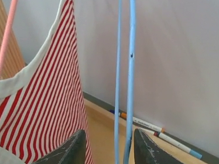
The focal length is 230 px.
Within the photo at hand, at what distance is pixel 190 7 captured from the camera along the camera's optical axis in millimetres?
361

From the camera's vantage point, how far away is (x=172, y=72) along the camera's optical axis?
0.463 meters

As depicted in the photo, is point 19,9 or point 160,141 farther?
point 19,9

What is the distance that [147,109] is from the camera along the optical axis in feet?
1.909

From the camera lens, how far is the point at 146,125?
0.598 metres

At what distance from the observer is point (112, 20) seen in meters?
0.461

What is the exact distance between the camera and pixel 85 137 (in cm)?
13.7

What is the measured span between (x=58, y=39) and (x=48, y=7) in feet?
1.009

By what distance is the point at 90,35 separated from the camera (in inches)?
20.58

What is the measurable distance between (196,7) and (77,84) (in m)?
0.218

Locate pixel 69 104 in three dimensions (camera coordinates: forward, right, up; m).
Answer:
(0.319, -0.056, -0.032)

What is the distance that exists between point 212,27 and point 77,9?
27.0cm

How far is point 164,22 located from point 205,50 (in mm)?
85

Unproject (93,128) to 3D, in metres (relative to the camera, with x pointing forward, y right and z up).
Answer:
(0.597, -0.042, -0.123)

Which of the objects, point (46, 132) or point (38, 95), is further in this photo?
point (46, 132)

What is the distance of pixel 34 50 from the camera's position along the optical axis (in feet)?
2.260

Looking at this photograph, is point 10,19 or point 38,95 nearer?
point 10,19

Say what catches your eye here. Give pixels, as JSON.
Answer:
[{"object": "pink hanger", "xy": [7, 31]}]
